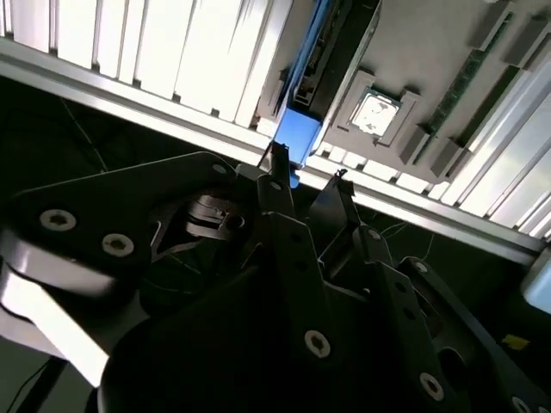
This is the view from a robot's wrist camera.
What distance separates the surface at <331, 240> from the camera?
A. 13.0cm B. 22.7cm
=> A
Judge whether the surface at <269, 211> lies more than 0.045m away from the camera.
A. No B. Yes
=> B
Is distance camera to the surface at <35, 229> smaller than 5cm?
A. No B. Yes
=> A
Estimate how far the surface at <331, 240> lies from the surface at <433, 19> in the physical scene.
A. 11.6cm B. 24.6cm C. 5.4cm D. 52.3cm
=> B
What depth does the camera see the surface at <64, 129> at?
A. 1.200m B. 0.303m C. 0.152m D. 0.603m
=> A
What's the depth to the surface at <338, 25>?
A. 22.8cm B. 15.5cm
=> B
